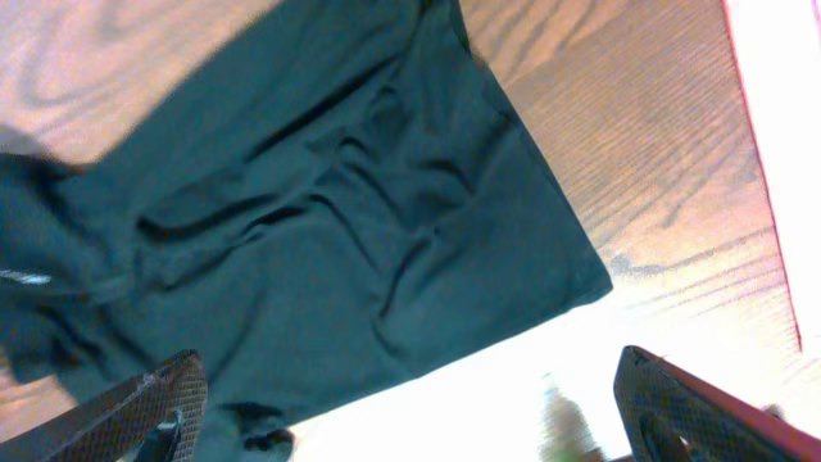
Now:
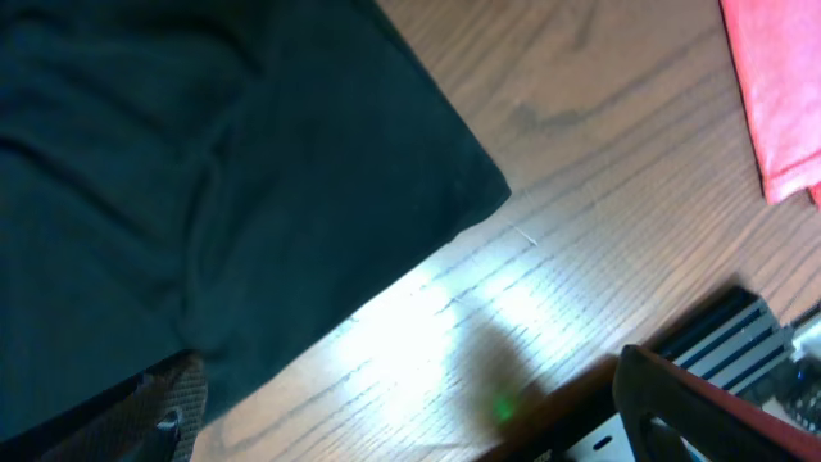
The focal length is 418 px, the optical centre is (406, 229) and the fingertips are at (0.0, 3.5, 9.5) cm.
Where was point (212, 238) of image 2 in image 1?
[414, 278]
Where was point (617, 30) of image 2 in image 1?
[696, 218]
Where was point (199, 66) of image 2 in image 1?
[437, 184]
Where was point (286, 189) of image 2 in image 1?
[467, 262]
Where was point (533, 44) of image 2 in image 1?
[634, 219]
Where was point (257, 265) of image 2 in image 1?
[435, 302]
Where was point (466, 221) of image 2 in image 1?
[579, 301]
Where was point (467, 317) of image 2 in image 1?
[556, 388]
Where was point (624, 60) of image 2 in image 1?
[697, 238]
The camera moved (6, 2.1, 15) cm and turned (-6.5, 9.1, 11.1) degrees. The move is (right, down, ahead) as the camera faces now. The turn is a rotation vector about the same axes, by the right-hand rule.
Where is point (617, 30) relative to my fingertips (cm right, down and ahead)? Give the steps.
Same point in image 1: (696, 218)
Lens distortion: small
With the camera's turn undone = (696, 218) rotated by (6.5, -9.1, -11.1) degrees = (600, 128)
Parallax in y = 128 - 30 = 98 px
Pixels from centre = 128 - 229 = -101 px
Depth = (focal length · move down - pixels from centre · move ahead) / parallax = (418 · 2.1 - (-101) · 15) / 98 = (877.8 - (-1515)) / 98 = 2392.8 / 98 = 24.4 cm
Right of the camera ≈ 12.4 cm
Down from the camera ≈ -11.8 cm
Offset = (right, down, depth) - fingertips = (12.4, -11.8, 24.4) - (0.0, 3.5, 9.5) = (12.4, -15.3, 14.9) cm
Would the fingertips close on that exact spot? no
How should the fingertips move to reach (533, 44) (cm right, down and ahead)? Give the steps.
Same point in image 1: (634, 219)
Lens distortion: small
With the camera's turn undone = (634, 219) rotated by (6.5, -9.1, -11.1) degrees = (547, 138)
Parallax in y = 138 - 44 = 94 px
Pixels from centre = 138 - 229 = -91 px
Depth = (focal length · move down - pixels from centre · move ahead) / parallax = (418 · 2.1 - (-91) · 15) / 94 = (877.8 - (-1365)) / 94 = 2242.8 / 94 = 23.9 cm
Right of the camera = (x - centre x) · depth / focal length = (533 - 406) · 23.9 / 418 = 7.3 cm
Down from the camera = (y - centre y) · depth / focal length = (44 - 229) · 23.9 / 418 = -10.6 cm
Offset = (right, down, depth) - fingertips = (7.3, -10.6, 23.9) - (0.0, 3.5, 9.5) = (7.3, -14.1, 14.4) cm
Would the fingertips close on that exact spot? no
